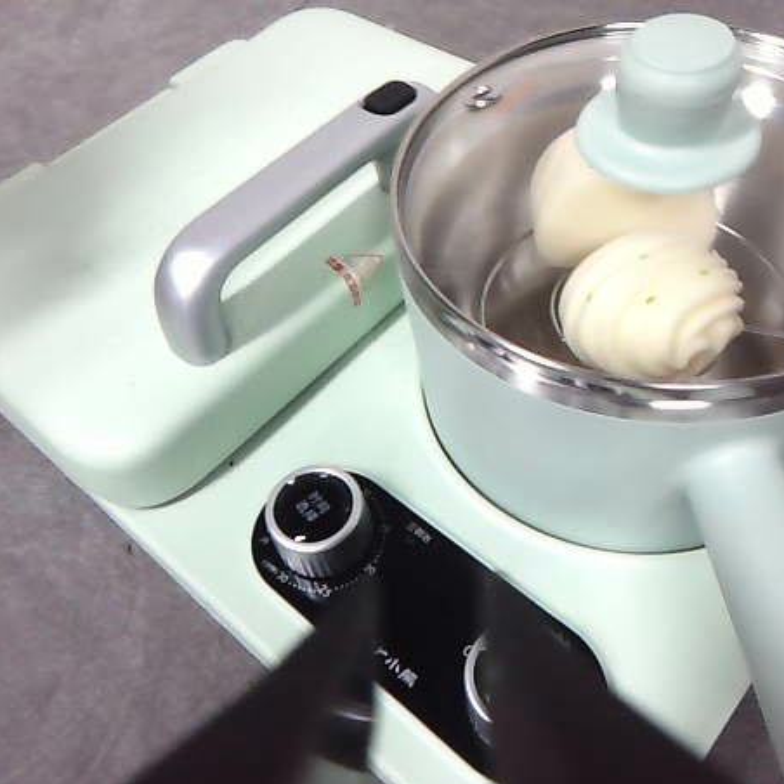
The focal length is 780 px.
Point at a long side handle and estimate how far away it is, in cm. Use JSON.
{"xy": [210, 247], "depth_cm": 26.0}
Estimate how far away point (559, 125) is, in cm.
28.0
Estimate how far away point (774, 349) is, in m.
0.262
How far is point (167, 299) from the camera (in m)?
0.263
